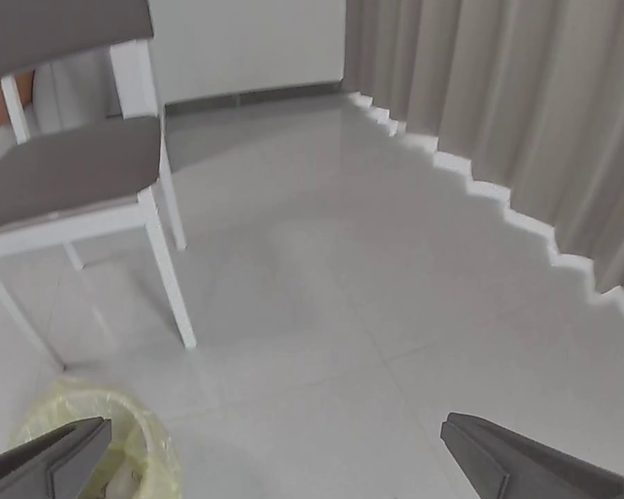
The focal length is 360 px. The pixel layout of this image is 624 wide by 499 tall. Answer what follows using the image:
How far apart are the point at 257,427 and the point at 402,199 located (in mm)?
914

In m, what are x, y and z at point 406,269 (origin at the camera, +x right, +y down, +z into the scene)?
(0.267, 0.056, 1.001)

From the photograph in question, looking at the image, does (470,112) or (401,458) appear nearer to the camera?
(401,458)

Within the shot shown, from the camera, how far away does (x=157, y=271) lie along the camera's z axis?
3.176ft

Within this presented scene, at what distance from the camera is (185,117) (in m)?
1.898

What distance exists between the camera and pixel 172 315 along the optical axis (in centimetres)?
84.9

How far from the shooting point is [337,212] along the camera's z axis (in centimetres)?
119.9

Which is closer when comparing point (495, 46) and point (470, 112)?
point (495, 46)

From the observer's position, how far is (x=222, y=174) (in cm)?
139.1

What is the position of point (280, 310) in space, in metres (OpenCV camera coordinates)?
(-0.077, 0.150, 0.881)

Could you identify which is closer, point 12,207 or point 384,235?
point 12,207

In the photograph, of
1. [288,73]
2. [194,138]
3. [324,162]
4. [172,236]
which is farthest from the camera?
[288,73]

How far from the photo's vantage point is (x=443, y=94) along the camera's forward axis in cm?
146.8

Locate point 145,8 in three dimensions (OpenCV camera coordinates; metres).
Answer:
(-0.342, -0.516, 0.620)

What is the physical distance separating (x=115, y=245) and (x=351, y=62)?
68.73 inches

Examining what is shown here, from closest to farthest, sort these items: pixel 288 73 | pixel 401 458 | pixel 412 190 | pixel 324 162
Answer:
pixel 401 458
pixel 412 190
pixel 324 162
pixel 288 73

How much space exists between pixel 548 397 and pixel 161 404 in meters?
0.845

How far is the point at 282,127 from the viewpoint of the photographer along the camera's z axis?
69.55 inches

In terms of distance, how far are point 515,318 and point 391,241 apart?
1.370 feet

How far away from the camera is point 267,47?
1871 mm

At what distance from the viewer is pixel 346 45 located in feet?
6.616

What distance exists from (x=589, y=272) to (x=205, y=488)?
1.191 meters

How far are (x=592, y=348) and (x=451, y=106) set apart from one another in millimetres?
1020
